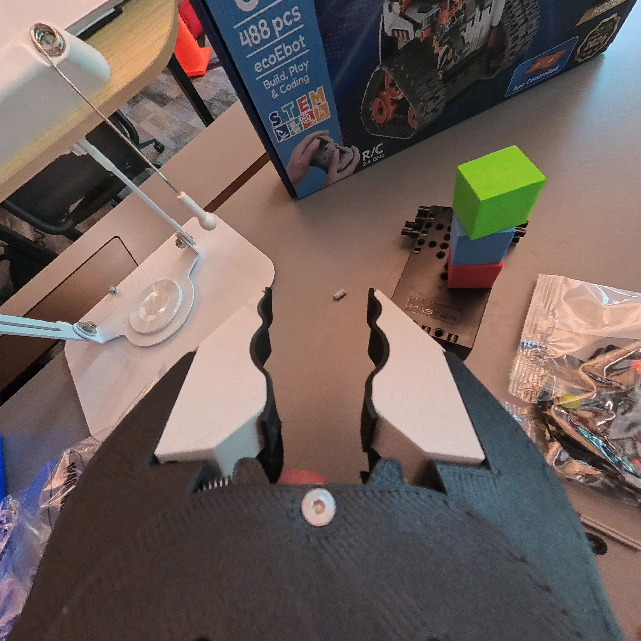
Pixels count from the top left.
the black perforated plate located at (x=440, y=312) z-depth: 17.4 cm
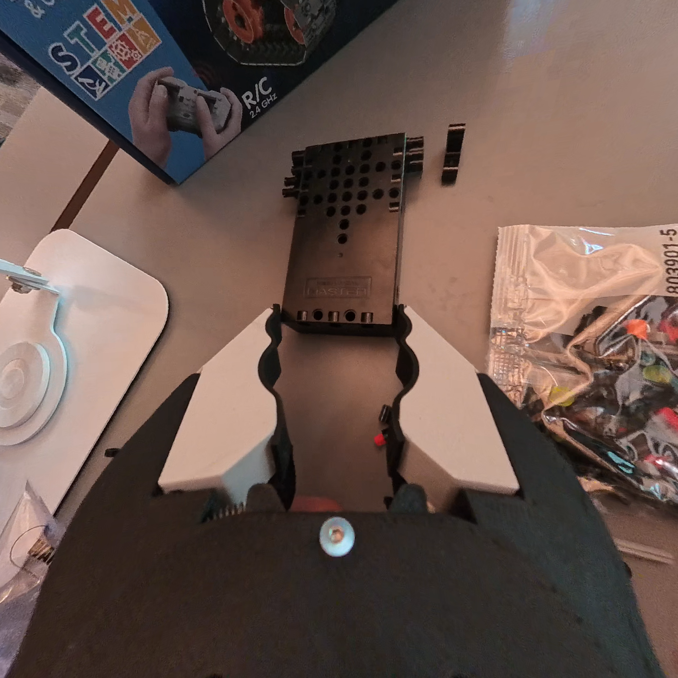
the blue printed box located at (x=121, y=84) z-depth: 15.5 cm
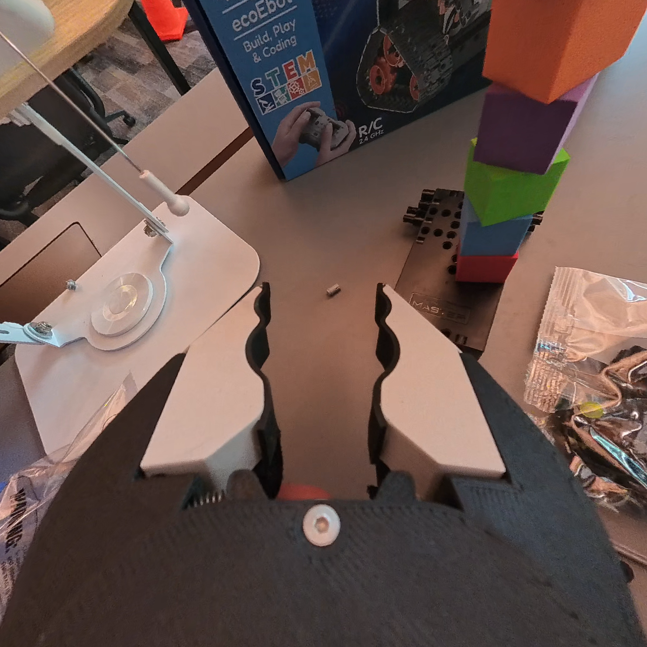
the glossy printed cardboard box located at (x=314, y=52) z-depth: 19.4 cm
